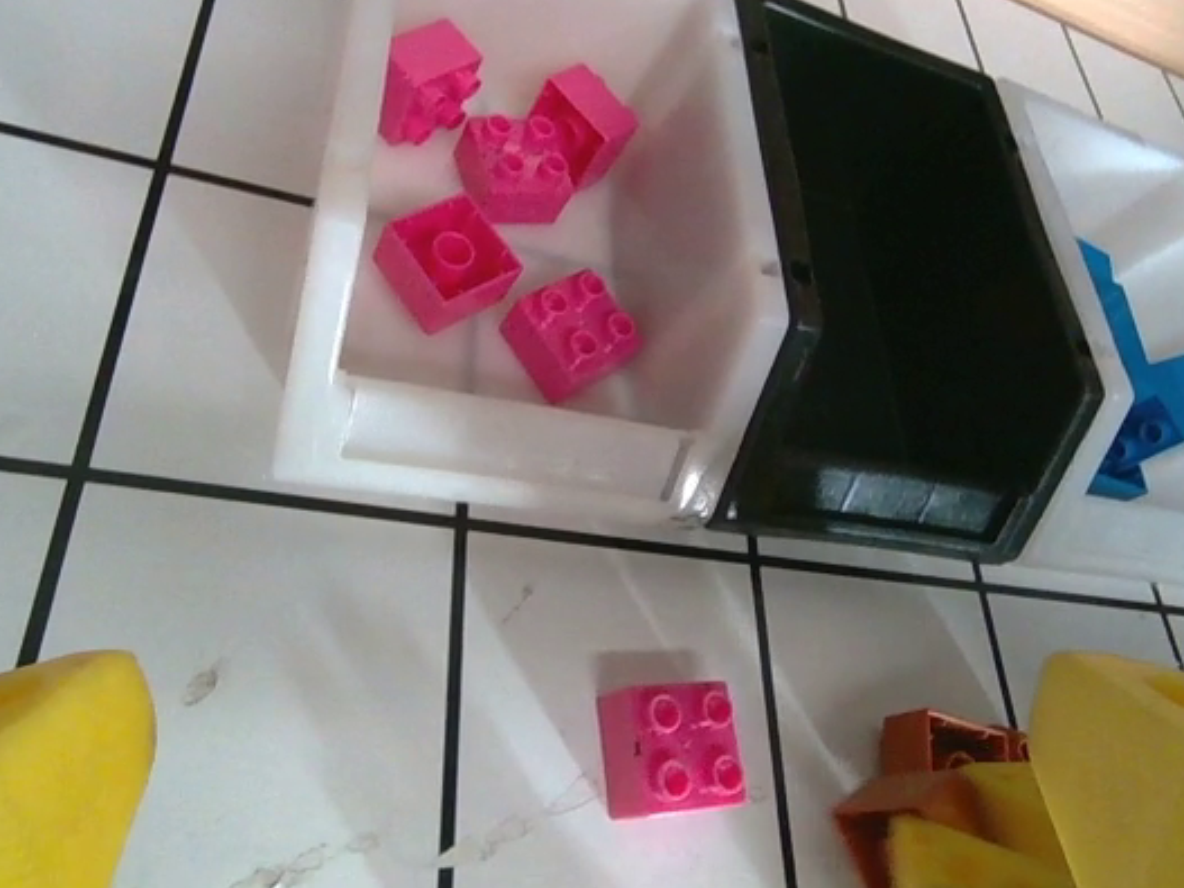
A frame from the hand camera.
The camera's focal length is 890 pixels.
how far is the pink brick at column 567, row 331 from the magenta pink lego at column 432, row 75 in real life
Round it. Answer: 0.09 metres
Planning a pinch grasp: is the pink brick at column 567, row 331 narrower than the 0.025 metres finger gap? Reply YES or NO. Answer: NO
